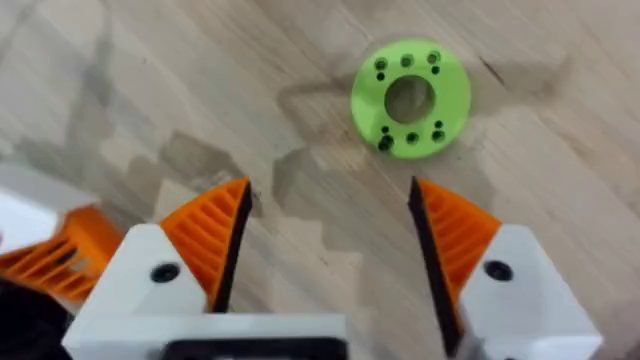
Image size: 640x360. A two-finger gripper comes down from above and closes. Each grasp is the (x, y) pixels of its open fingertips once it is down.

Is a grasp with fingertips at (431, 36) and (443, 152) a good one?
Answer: Yes

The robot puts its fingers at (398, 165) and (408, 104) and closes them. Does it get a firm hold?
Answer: Yes

